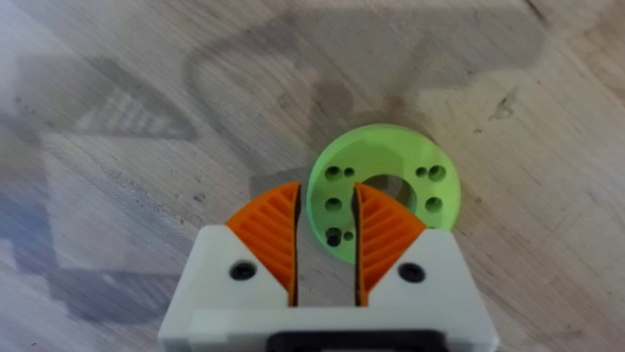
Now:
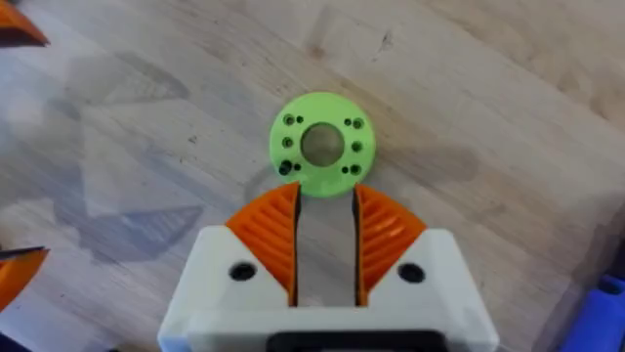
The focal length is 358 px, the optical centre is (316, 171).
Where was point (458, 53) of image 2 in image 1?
[603, 140]
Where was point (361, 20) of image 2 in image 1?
[477, 66]
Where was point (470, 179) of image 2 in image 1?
[553, 297]
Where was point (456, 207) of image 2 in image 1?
[524, 324]
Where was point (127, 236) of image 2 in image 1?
[110, 295]
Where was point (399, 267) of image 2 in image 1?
on the gripper
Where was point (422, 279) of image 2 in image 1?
on the gripper
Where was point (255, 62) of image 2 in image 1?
[301, 105]
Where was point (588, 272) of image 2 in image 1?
out of view
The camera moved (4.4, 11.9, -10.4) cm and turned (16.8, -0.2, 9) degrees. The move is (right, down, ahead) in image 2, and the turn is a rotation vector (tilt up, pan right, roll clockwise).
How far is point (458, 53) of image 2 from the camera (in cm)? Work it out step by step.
Match in image 1: (603, 140)
Lens distortion: small
Corrected for the turn = (603, 140) rotated by (-16.8, 0.2, -9) degrees = (605, 200)
Parallax in x = 605 − 458 = 147 px
Pixels from centre = 605 − 316 = 289 px
Depth = (focal length × move right − pixels from centre × move ahead) / parallax = (358 × 4.4 − 289 × (-10.4)) / 147 = (1575.2 − (-3005.6)) / 147 = 4580.8 / 147 = 31.2 cm
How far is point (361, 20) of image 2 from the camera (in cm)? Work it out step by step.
Match in image 1: (477, 66)
Lens distortion: small
Corrected for the turn = (477, 66) rotated by (-16.8, 0.2, -9) degrees = (461, 151)
Parallax in y = 151 − 20 = 131 px
Pixels from centre = 151 − 171 = -20 px
Depth = (focal length × move down − pixels from centre × move ahead) / parallax = (358 × 11.9 − (-20) × (-10.4)) / 131 = (4260.2 − 208) / 131 = 4052.2 / 131 = 30.9 cm
